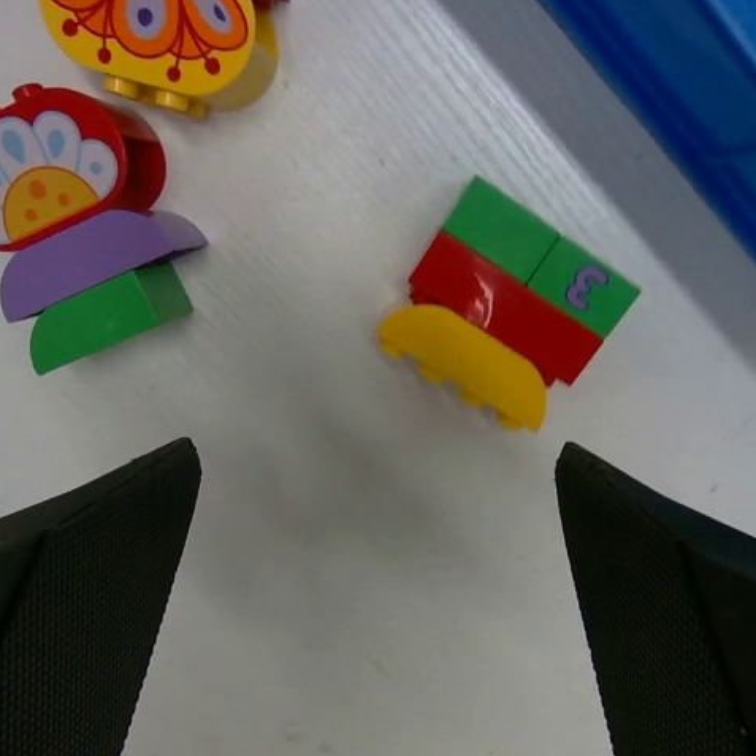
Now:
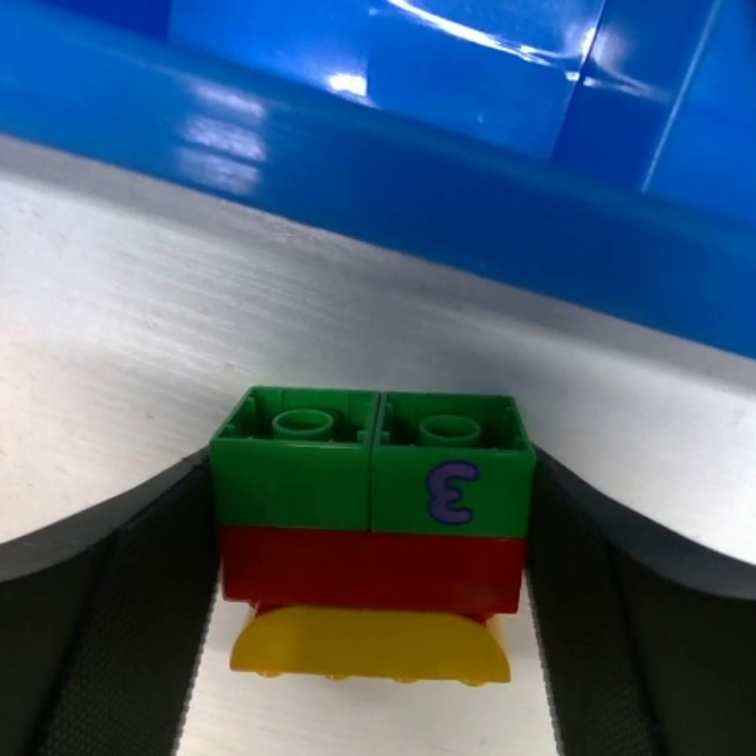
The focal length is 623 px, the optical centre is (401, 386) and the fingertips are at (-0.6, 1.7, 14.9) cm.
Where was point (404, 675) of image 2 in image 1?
[477, 392]
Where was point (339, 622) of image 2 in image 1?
[464, 330]
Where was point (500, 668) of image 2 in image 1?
[537, 418]
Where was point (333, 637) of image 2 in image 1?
[454, 338]
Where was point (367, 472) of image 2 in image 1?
[549, 247]
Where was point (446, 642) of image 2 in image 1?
[518, 383]
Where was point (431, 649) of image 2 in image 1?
[506, 378]
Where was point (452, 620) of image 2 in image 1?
[531, 370]
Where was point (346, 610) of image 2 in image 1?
[472, 324]
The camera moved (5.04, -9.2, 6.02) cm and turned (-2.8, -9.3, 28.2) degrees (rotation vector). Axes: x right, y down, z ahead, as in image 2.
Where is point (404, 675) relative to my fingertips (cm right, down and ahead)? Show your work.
Same point in image 1: (477, 392)
Lens distortion: small
With the camera's turn undone = (477, 392) rotated by (2.8, 9.3, -28.2) degrees = (565, 299)
Disparity in y = 299 - 675 = -376 px
Pixels from centre = 299 - 386 = -87 px
Depth = (focal length * move down - pixels from centre * move ahead) / disparity = (623 * (-9.2) - (-87) * 6.02) / (-376) = (-5731.6 - (-523.74)) / (-376) = -5207.86 / (-376) = 13.9 cm
Right of the camera = (x - centre x) * depth / focal length = (404 - 401) * 13.9 / 623 = 0.1 cm
Down from the camera = (y - centre y) * depth / focal length = (675 - 386) * 13.9 / 623 = 6.4 cm
From the fingertips = (right, down, depth) - fingertips = (0.1, 6.4, 13.9) - (-0.6, 1.7, 14.9) = (0.7, 4.7, -1.0) cm
Between the fingers? no
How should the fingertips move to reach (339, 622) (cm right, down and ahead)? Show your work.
Same point in image 1: (464, 330)
Lens distortion: small
With the camera's turn undone = (464, 330) rotated by (2.8, 9.3, -28.2) degrees = (522, 250)
Disparity in y = 250 - 622 = -372 px
Pixels from centre = 250 - 386 = -136 px
Depth = (focal length * move down - pixels from centre * move ahead) / disparity = (623 * (-9.2) - (-136) * 6.02) / (-372) = (-5731.6 - (-818.72)) / (-372) = -4912.88 / (-372) = 13.2 cm
Right of the camera = (x - centre x) * depth / focal length = (339 - 401) * 13.2 / 623 = -1.3 cm
Down from the camera = (y - centre y) * depth / focal length = (622 - 386) * 13.2 / 623 = 5.0 cm
From the fingertips = (right, down, depth) - fingertips = (-1.3, 5.0, 13.2) - (-0.6, 1.7, 14.9) = (-0.7, 3.3, -1.7) cm
Between the fingers? maybe
